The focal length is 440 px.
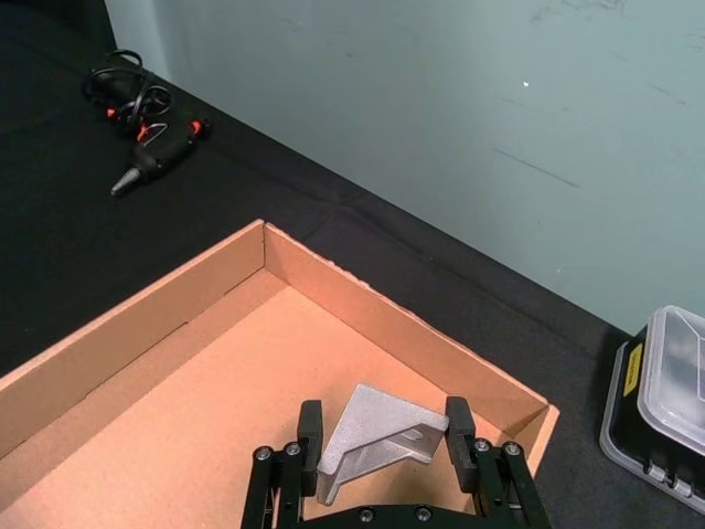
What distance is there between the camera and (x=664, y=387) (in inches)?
8.48

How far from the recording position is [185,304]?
0.25 metres

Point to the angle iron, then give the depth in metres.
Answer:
(380,436), 0.148 metres

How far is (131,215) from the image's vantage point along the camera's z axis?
0.32m

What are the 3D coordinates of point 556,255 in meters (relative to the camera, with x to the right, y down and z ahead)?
(0.285, -0.012, 0.605)

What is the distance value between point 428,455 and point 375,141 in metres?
0.60

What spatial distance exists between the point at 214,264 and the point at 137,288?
6.1cm

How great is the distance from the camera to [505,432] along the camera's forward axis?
240 mm

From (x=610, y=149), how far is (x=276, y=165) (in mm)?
380

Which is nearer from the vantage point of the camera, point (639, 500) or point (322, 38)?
point (639, 500)

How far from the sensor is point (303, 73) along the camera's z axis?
2.322 feet

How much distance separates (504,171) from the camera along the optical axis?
0.59 m

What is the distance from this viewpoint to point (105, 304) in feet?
0.86

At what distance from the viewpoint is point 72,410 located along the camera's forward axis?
0.21 meters

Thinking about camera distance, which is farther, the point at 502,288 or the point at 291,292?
the point at 502,288

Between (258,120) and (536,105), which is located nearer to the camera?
(536,105)

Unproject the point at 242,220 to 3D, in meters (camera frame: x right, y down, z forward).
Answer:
(-0.085, -0.034, 0.334)

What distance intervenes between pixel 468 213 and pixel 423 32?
0.849 ft
